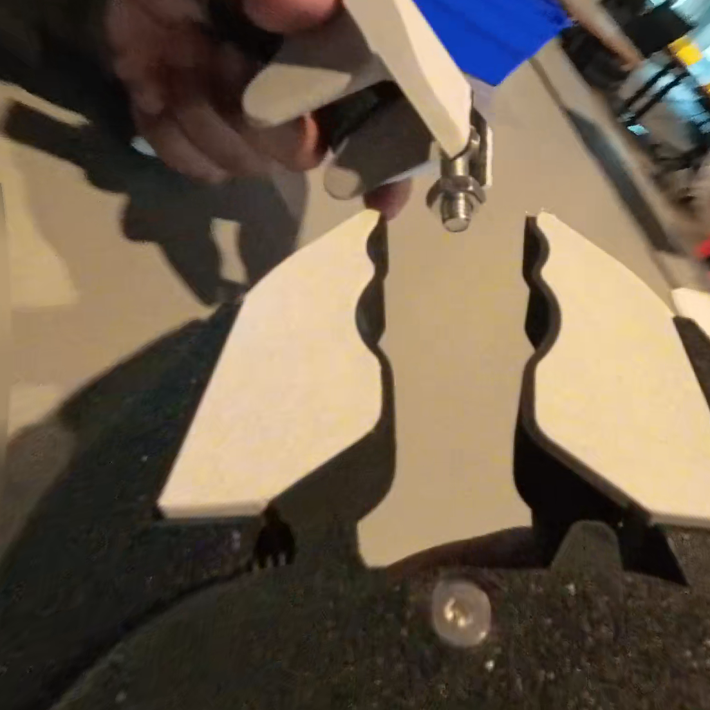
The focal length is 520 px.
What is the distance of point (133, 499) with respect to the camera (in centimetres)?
7.2

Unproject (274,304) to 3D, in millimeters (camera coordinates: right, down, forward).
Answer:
(-13, -10, 96)

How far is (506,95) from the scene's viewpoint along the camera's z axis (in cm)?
52.2

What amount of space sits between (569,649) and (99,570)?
0.05m

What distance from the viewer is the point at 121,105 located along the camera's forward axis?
227mm

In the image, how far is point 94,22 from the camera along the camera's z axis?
0.19m

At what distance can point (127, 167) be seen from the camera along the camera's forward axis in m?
0.23

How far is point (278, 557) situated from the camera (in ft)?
0.25

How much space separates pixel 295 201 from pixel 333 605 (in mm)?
238

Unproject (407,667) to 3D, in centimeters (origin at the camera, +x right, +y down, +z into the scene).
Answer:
(0.5, 2.6, 5.1)

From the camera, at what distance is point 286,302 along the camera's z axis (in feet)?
0.31

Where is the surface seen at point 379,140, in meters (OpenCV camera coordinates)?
(0.008, -0.076, 0.174)

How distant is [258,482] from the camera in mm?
71

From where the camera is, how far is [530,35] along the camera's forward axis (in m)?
0.44
